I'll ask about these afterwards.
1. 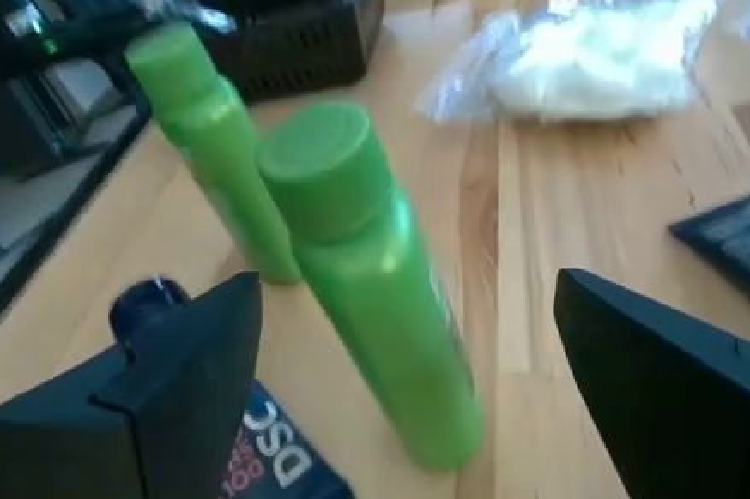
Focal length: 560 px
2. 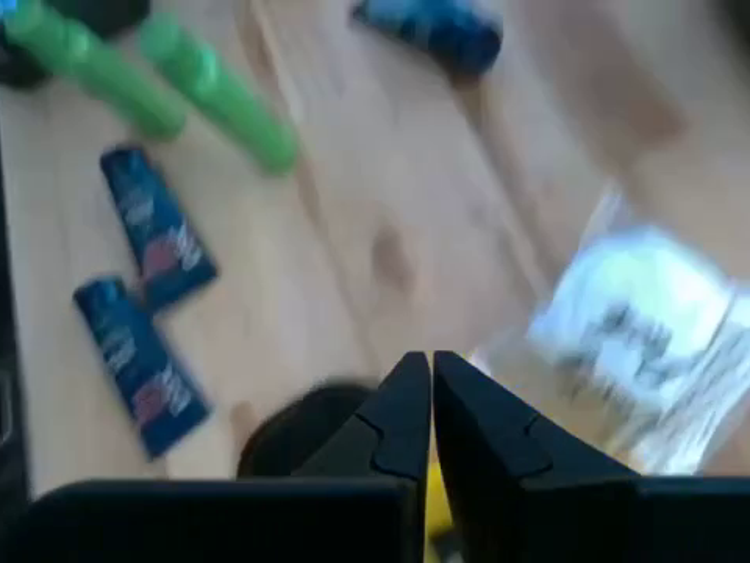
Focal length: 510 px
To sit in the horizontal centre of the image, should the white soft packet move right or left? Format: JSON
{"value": "left"}
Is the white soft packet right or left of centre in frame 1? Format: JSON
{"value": "right"}
